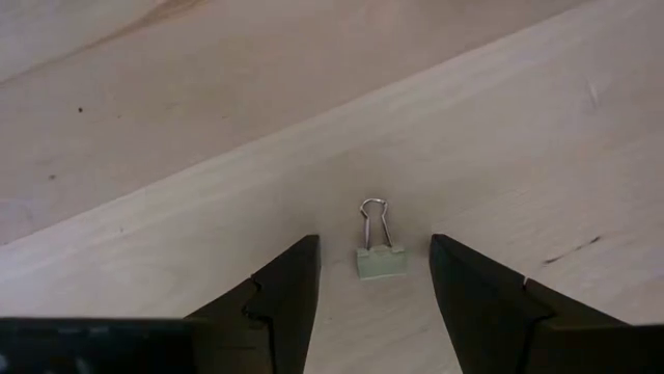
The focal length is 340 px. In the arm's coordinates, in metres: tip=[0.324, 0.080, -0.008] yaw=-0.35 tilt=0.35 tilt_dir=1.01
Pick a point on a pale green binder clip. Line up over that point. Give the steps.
Pale green binder clip: at (379, 255)
Spot straight below the gripper: (364, 247)
Offset right in the image ≈ 0.005 m
Offset up in the image ≈ -0.002 m
Image right, in the arm's axes = (cos(yaw), sin(yaw)) = (cos(-0.35), sin(-0.35)) = (0.939, -0.343)
Image up, in the arm's axes = (-sin(yaw), cos(yaw)) = (0.343, 0.939)
Move = offset right × image right + offset up × image up = 0.005 × (0.939, -0.343) + (-0.002) × (0.343, 0.939) = (0.004, -0.004) m
New position = tip + move = (0.324, 0.080) + (0.004, -0.004) = (0.328, 0.076) m
Length of the move = √(0.004² + (-0.004)²) = 0.006 m
Lined up to begin with (within 0.02 m)? 0.006 < 0.02, so yes
